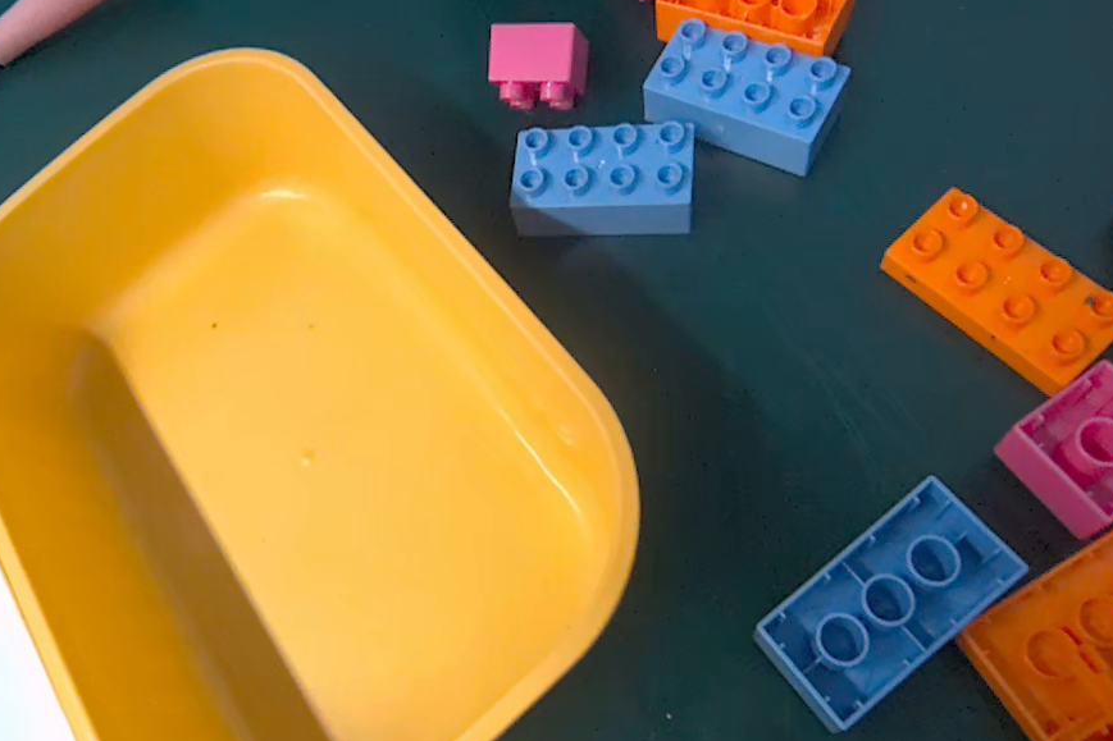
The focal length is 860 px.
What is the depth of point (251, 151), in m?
0.343
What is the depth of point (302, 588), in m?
0.297
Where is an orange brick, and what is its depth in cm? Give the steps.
Location: (993, 282)
Opposite edges: (972, 336), (1039, 247)
Span in the image = √((1039 − 972)² + (336 − 247)²) = 111 px
Actual span ≈ 3.4 cm
Depth = focal length × actual span ÷ span in the image = 860 × 3.4 ÷ 111 = 26.3 cm
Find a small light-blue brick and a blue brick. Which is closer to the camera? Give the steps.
Small light-blue brick: at (762, 95), depth ≈ 30.2 cm
Blue brick: at (925, 570), depth ≈ 23.9 cm
Compare the depths: 23.9 < 30.2
Closer to the camera: blue brick
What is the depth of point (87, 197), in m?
0.324
